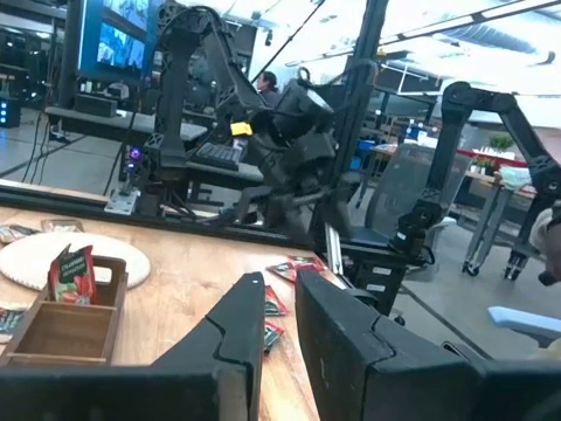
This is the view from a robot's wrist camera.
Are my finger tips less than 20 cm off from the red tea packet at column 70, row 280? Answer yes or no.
no
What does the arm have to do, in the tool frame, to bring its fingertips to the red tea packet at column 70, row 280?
left: 18.3 cm, then down: 13.5 cm, then forward: 23.6 cm
